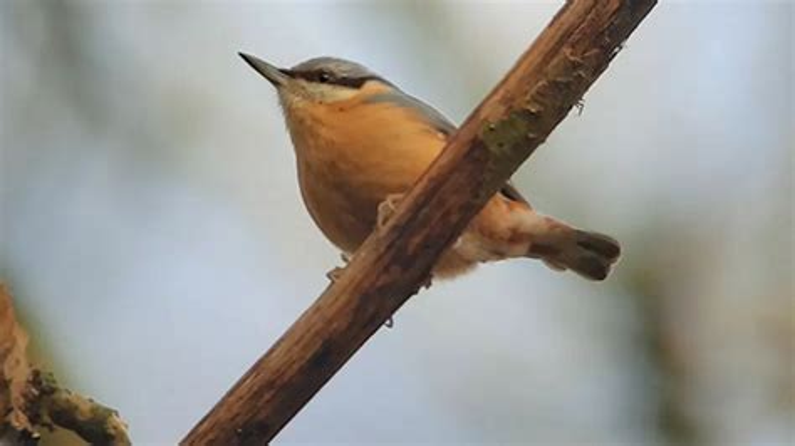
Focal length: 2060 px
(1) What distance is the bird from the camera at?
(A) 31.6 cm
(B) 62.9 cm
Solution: (B)
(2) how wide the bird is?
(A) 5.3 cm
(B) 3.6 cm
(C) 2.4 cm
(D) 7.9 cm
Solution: (A)
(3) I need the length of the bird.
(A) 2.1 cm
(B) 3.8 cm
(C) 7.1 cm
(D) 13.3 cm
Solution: (D)
